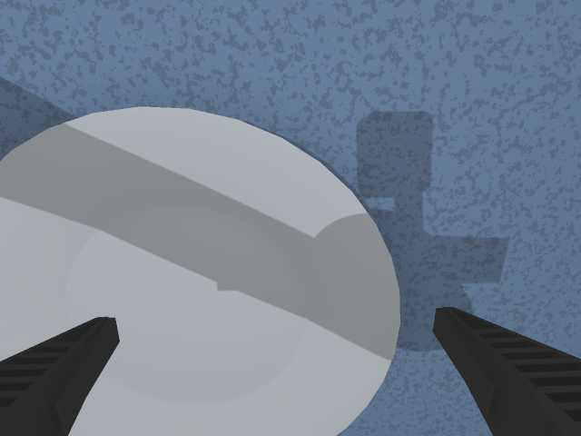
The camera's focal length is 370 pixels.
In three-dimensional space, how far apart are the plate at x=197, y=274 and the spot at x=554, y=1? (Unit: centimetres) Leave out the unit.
23.7

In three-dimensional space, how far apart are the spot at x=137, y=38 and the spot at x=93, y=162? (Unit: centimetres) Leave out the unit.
6.5

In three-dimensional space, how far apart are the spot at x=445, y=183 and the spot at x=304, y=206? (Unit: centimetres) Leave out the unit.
8.4

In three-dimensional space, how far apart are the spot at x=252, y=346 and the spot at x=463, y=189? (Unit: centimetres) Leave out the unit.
16.5

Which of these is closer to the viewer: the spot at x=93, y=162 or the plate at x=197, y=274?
spot at x=93, y=162

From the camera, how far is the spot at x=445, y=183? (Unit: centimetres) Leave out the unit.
21.6

